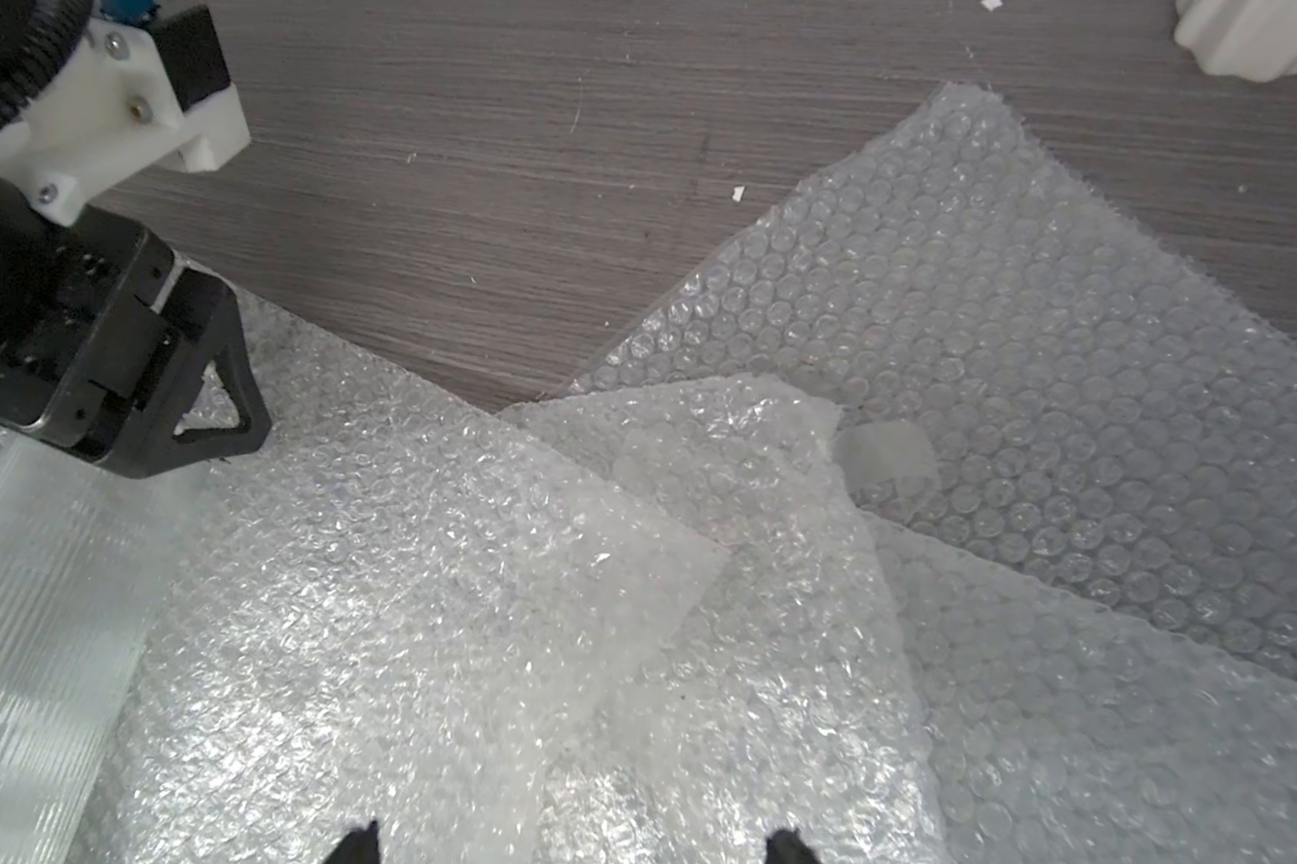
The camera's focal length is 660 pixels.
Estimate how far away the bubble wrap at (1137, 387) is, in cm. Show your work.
Real size ~ 11.6 cm
Opposite edges: (1056, 584), (1188, 264)
Size in the image = sqrt((1188 - 1056)**2 + (584 - 264)**2) = 346 px
Depth = focal length * real size / size in the image = 660 * 11.6 / 346 = 22.1 cm
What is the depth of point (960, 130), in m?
0.251
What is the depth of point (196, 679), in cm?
26.7
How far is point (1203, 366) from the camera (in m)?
0.214
